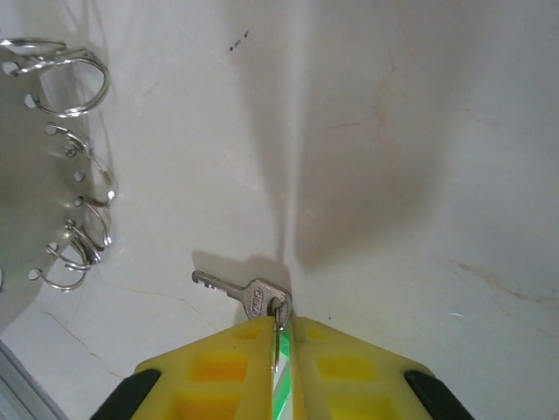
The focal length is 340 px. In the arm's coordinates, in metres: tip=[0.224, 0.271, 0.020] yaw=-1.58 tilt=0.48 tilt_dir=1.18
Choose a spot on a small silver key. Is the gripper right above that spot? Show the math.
Small silver key: at (255, 297)
Where the gripper would land: (293, 319)
Error right in the image ≈ -0.013 m
Error up in the image ≈ 0.004 m
Image right, in the arm's axes = (cos(yaw), sin(yaw)) = (cos(-1.58), sin(-1.58)) = (-0.009, -1.000)
Image up, in the arm's axes = (-sin(yaw), cos(yaw)) = (1.000, -0.009)
Move = error right · image right + error up · image up = -0.013 · (-0.009, -1.000) + 0.004 · (1.000, -0.009) = (0.004, 0.013) m
Goal = tip + move = (0.224, 0.271) + (0.004, 0.013) = (0.228, 0.284) m
Length of the move = √(0.004² + 0.013²) = 0.014 m
Lined up (within 0.02 m)? 0.014 < 0.02, so yes
